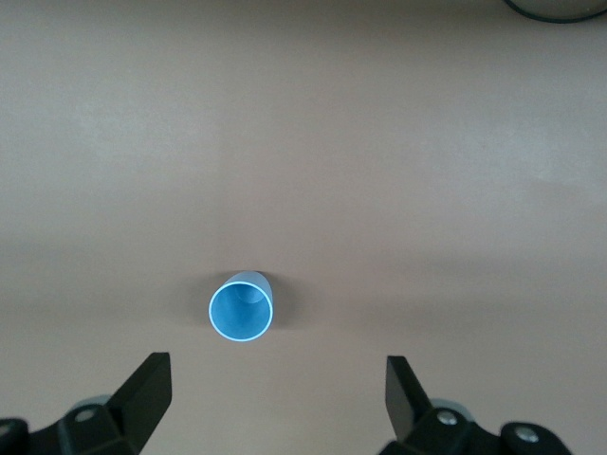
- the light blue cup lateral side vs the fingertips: Left.
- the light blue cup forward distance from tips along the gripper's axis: 36.4 centimetres.
